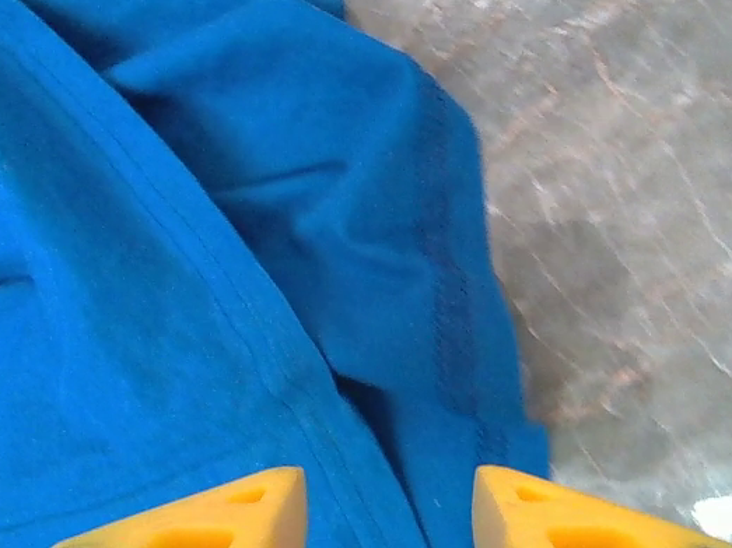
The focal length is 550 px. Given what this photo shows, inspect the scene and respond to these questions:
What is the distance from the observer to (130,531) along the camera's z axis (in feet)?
0.23

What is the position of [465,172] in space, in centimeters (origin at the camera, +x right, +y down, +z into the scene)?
(2.5, -2.5, 13.6)

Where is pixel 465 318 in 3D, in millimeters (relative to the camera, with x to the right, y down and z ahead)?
(23, 10, 126)

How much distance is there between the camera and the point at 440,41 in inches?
5.54

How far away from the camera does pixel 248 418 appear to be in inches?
5.65

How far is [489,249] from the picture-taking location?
136mm

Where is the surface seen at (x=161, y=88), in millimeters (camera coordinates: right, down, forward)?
(-56, -50, 152)

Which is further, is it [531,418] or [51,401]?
[51,401]

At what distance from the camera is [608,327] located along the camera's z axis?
12.8 cm

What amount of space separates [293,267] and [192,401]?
4.4 centimetres

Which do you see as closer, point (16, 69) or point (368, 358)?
point (368, 358)

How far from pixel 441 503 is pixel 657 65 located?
0.390ft

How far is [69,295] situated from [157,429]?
42 mm

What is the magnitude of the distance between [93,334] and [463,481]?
103 millimetres

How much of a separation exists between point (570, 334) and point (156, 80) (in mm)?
127

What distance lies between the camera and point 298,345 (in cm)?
13.8

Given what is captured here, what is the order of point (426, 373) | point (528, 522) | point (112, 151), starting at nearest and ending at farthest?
point (528, 522)
point (426, 373)
point (112, 151)

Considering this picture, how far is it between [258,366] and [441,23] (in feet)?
0.33

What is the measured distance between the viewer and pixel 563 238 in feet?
0.43

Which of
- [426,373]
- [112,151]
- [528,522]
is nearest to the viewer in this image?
[528,522]

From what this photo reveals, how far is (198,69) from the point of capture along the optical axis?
0.479 ft

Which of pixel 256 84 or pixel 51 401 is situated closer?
pixel 256 84

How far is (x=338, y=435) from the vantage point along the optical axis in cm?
14.0
